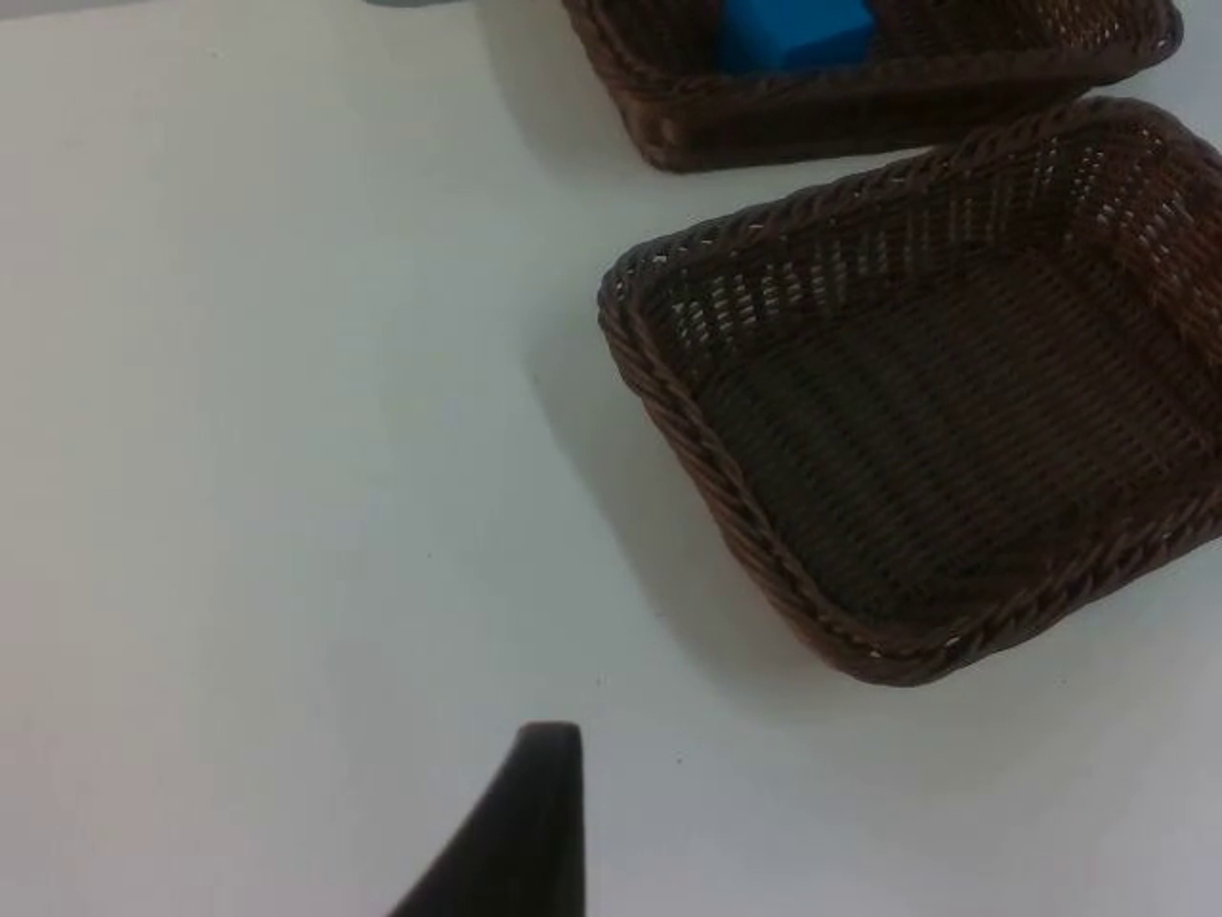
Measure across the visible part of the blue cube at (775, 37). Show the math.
Actual span ≈ 6.9 cm
Edge pixels: (720, 37), (871, 37)
Span in the image = 871 − 720 = 151 px
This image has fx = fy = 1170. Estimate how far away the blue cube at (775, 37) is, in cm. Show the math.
Distance = focal length × actual span / span in the image = 1170 × 6.9 / 151 = 53.5 cm
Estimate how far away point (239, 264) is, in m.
0.495
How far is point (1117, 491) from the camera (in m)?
0.472
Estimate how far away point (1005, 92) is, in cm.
53.7
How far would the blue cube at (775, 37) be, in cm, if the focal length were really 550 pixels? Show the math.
Distance = focal length × actual span / span in the image = 550 × 6.9 / 151 = 25.1 cm
